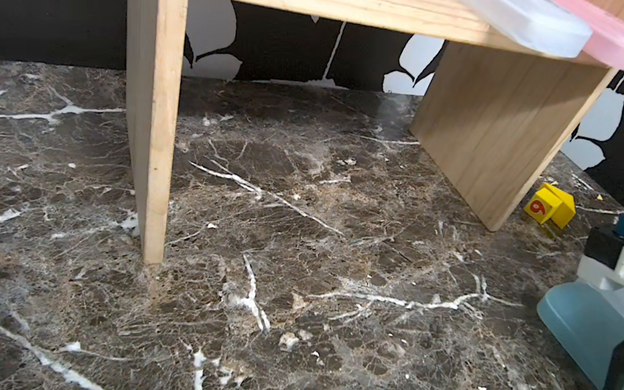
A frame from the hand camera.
From where the picture was taken, the surface at (200, 308) is about 32 cm away.
From the viewpoint of this photo, the surface at (443, 346) is 36 cm away.
Comparing the surface at (328, 52) and the surface at (165, 26), the more distant object is the surface at (328, 52).
Comparing the surface at (72, 230) and the surface at (237, 96), the smaller distance from the camera belongs to the surface at (72, 230).
From the lens, the surface at (533, 301) is about 43 cm away.
The estimated distance from the surface at (443, 346) to the surface at (328, 52) is 44 cm.
